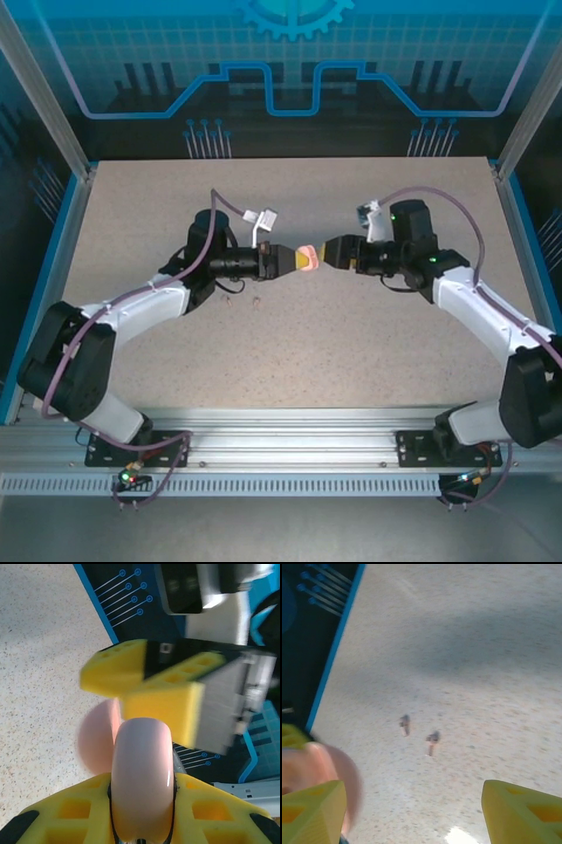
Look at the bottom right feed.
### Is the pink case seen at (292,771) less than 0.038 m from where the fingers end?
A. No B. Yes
A

